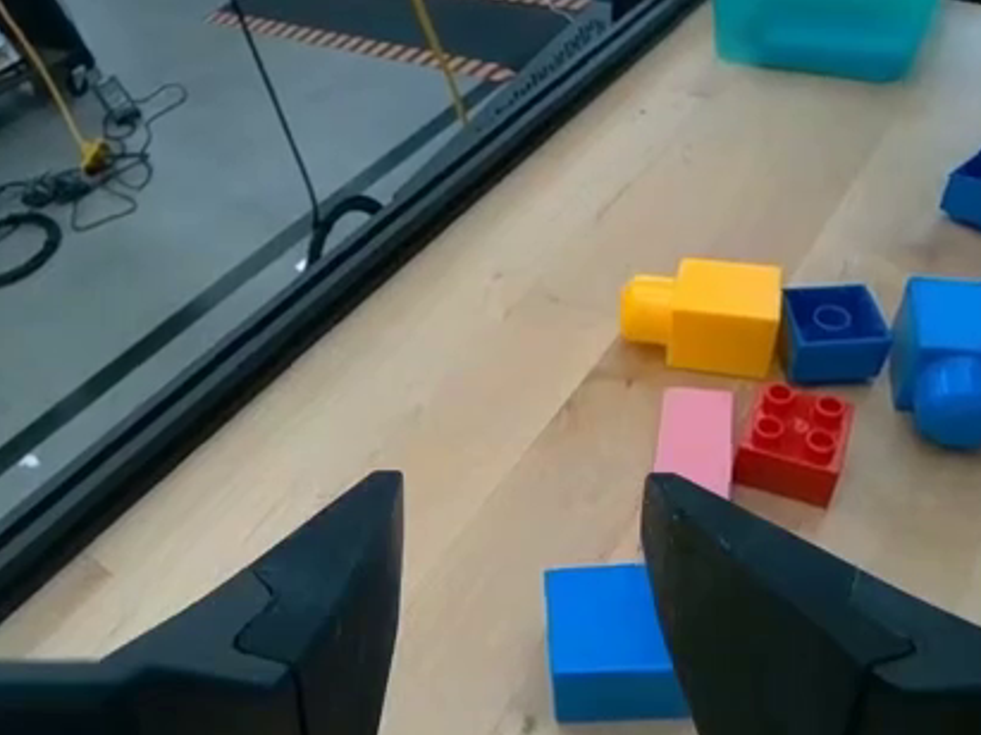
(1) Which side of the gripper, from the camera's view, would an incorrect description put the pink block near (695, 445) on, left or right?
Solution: left
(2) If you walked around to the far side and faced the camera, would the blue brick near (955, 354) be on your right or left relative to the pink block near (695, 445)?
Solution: left
